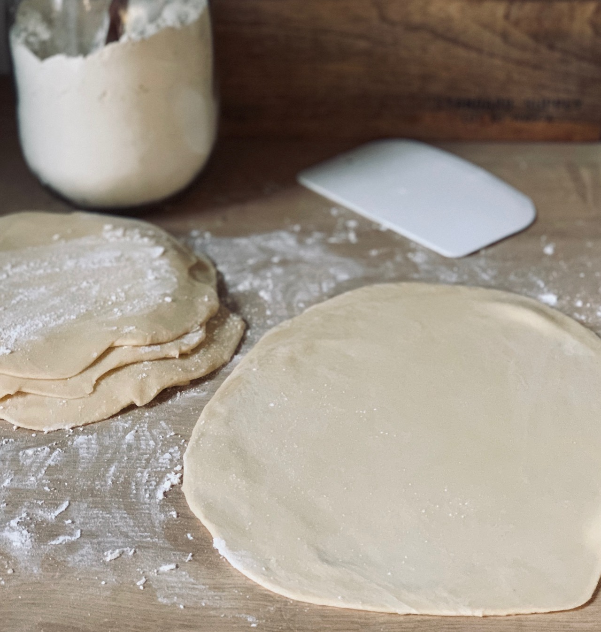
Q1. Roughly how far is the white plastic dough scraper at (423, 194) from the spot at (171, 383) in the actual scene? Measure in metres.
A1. 0.206

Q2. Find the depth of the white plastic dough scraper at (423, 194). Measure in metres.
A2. 0.649

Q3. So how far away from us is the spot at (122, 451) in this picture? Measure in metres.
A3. 0.502

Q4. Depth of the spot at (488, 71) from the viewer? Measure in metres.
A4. 0.693

